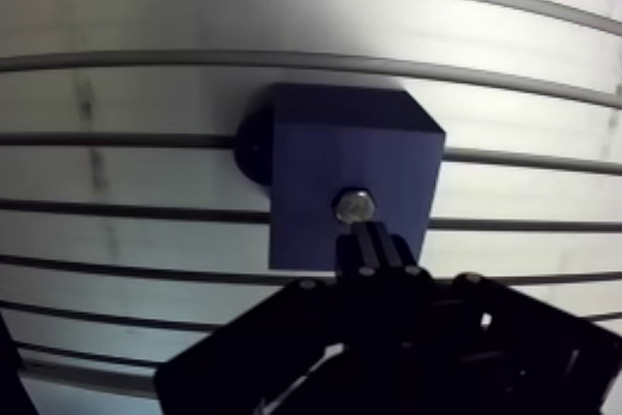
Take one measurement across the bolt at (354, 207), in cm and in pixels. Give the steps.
Real span ≈ 1.8 cm
Opposite edges: (334, 207), (375, 207)
Apparent span = 375 − 334 = 41 px
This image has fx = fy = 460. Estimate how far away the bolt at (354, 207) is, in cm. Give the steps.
Depth = focal length × real span / apparent span = 460 × 1.8 / 41 = 20.2 cm
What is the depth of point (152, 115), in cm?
25.5
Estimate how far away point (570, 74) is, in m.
0.241
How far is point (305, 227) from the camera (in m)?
0.209
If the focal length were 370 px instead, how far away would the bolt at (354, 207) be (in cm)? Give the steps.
Depth = focal length × real span / apparent span = 370 × 1.8 / 41 = 16.2 cm
